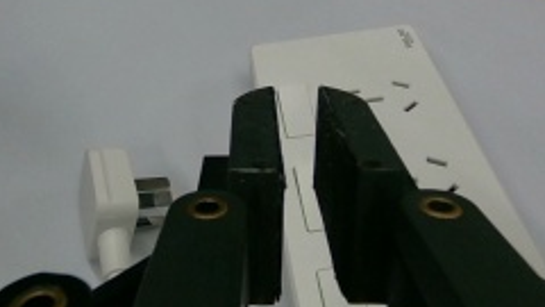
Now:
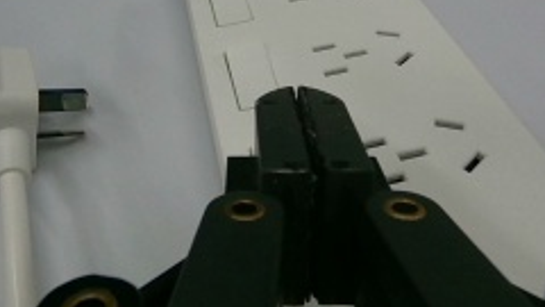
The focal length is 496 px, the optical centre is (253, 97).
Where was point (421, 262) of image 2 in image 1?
on the gripper
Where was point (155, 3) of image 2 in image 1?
[223, 83]
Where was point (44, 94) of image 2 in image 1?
[141, 196]
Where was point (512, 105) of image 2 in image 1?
[541, 228]
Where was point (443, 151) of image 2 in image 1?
hidden
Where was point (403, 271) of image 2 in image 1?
on the gripper
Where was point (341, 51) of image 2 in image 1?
hidden
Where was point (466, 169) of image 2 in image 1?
out of view
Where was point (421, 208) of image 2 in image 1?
on the gripper
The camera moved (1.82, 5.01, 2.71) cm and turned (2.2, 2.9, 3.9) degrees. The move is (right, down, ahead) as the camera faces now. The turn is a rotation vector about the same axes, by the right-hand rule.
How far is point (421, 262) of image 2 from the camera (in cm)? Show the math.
In image 1: it moves with the camera, so can't triangulate
Depth by eye ≈ 5.6 cm
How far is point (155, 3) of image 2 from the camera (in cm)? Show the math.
In image 1: (223, 83)
Lens distortion: small
Corrected for the turn = (223, 83) rotated by (-2.2, -2.9, -3.9) degrees = (197, 105)
Shift in y = 105 - 3 = 102 px
Pixels from centre = 105 - 97 = 8 px
Depth = (focal length * move down - pixels from centre * move ahead) / shift = (496 * 5.01 - 8 * 2.71) / 102 = (2484.96 - 21.68) / 102 = 2463.28 / 102 = 24.1 cm
